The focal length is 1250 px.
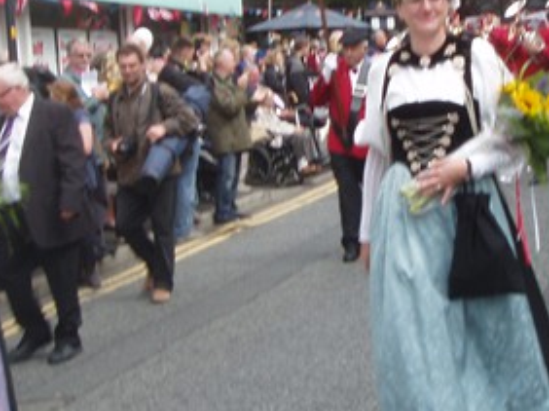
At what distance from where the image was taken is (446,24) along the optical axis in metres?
4.57

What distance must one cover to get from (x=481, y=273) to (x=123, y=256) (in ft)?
24.8

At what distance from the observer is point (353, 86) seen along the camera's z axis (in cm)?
978

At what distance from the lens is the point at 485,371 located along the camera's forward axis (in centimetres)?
444

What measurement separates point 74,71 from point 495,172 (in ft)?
25.7

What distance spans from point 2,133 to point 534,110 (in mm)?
3936

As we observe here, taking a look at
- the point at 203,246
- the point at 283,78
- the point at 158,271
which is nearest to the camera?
the point at 158,271

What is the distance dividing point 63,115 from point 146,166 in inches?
59.4

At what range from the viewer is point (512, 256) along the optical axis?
4387 mm

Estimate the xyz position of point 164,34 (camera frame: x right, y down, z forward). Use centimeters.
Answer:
(-183, -286, 2107)

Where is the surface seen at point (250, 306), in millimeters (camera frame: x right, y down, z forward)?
(-160, 684, 8623)

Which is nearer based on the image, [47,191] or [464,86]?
[464,86]

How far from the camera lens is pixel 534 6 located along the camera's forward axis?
21.2 metres

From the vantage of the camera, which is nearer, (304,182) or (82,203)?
(82,203)

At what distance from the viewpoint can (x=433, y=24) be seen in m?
4.45

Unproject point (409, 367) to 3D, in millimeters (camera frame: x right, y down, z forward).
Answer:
(463, 552, 4303)

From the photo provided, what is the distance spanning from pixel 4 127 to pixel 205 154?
19.2 ft

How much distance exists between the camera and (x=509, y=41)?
12384mm

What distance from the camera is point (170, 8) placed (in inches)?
795

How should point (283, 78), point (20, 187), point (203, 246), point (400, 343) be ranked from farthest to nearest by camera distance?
point (283, 78), point (203, 246), point (20, 187), point (400, 343)

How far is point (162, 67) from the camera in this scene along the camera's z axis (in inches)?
435

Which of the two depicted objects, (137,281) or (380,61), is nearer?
(380,61)

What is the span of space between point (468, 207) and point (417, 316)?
0.43m
